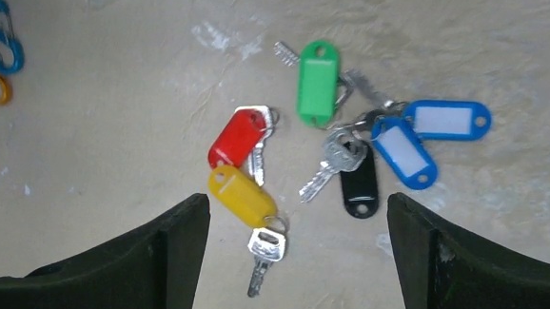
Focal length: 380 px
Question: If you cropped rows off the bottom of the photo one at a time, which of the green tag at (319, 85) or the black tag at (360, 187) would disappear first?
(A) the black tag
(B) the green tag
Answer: A

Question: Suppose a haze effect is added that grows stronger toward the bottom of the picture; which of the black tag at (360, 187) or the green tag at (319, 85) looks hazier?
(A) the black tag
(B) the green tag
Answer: A

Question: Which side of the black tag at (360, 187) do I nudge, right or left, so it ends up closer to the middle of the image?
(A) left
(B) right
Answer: B

